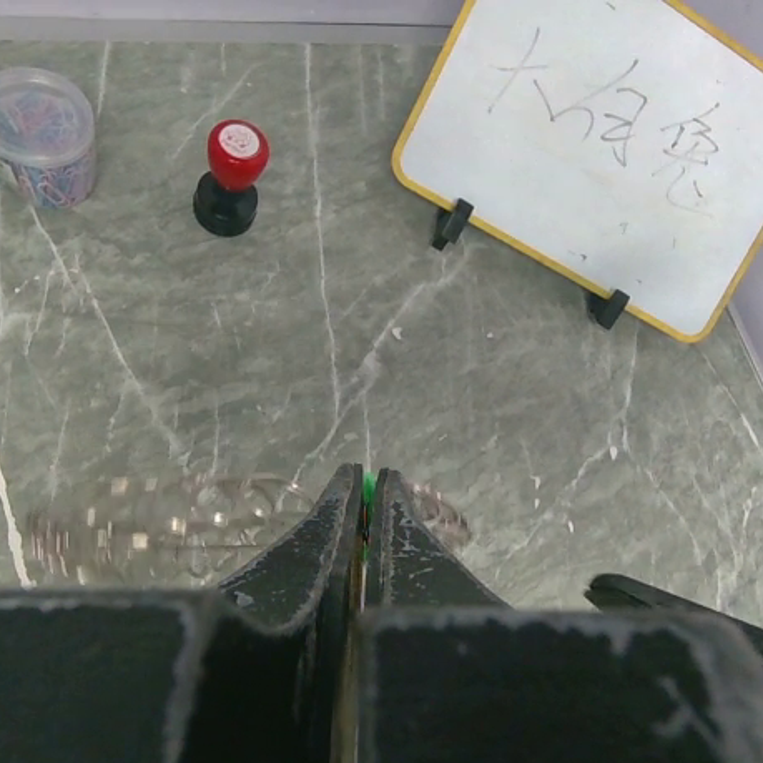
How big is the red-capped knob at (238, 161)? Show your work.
Actual size ≈ 3.9 cm
Endpoints: (238, 120), (238, 190)
Apparent size = 190 − 120 = 70 px
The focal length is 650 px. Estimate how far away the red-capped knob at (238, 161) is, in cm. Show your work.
Distance from the camera = focal length × actual size ÷ apparent size = 650 × 3.9 ÷ 70 = 36.2 cm
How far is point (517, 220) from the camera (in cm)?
49.5
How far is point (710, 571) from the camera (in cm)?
50.9
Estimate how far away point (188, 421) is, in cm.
39.3
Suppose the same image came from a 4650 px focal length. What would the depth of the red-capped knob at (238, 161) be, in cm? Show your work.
Distance from the camera = focal length × actual size ÷ apparent size = 4650 × 3.9 ÷ 70 = 259.1 cm
